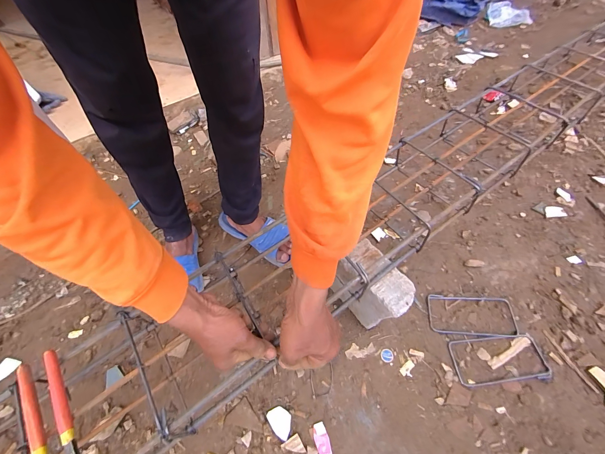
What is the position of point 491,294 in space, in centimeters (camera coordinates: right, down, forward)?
(47.6, 17.0, 67.9)

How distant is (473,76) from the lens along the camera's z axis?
3.847ft

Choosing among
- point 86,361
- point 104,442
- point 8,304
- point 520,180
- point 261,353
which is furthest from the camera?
point 520,180

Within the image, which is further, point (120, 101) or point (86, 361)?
point (86, 361)

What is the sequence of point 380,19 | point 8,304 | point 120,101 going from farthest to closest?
1. point 8,304
2. point 120,101
3. point 380,19

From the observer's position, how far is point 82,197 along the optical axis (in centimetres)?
23.4

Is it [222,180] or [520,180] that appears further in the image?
[520,180]

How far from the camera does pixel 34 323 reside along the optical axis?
0.66 meters

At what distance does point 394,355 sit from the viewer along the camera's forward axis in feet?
1.99

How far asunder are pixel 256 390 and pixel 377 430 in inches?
10.05

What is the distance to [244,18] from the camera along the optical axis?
1.290 feet

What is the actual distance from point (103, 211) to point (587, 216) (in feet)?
3.76

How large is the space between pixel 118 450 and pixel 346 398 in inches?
18.14

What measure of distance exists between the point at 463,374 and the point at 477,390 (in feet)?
0.12

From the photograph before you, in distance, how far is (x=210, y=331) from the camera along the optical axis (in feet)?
1.03

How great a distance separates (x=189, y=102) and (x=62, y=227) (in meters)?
1.06

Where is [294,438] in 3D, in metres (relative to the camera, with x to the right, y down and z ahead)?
(-0.015, 0.413, 0.527)

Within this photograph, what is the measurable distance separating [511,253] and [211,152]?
3.348 feet

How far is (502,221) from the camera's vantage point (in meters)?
0.81

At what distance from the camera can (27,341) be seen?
25.06 inches

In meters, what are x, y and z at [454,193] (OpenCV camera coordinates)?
(0.488, -0.107, 0.863)

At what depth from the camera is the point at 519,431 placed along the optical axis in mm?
528

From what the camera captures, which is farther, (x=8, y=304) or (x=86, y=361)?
(x=8, y=304)
